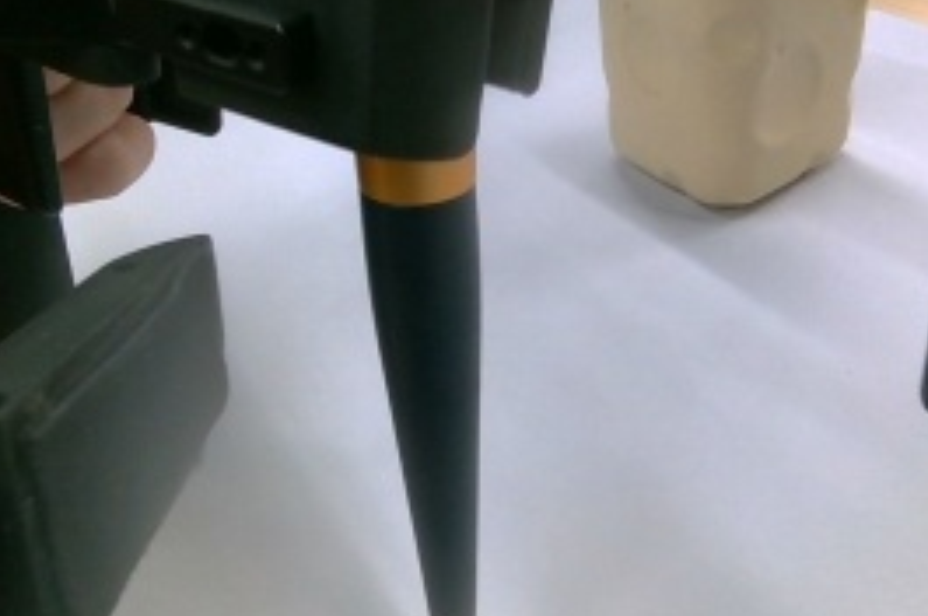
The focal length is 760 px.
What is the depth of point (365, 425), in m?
0.24
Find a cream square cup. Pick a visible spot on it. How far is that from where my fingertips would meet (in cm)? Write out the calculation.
Where the fingertips would meet: pixel (563, 260), depth: about 11.2 cm
Cream square cup: pixel (733, 5), depth: about 24.8 cm
Ahead = object depth - fingertip depth = 24.8 - 11.2 = 13.6 cm
Right of the fingertips: about 6.6 cm
Down from the fingertips: about -7.5 cm
Straight-line distance = sqrt(ahead^2 + right^2 + down^2) = sqrt(13.6^2 + 6.6^2 + (-7.5)^2) = 16.9 cm
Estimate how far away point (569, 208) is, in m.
0.32
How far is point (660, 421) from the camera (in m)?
0.23
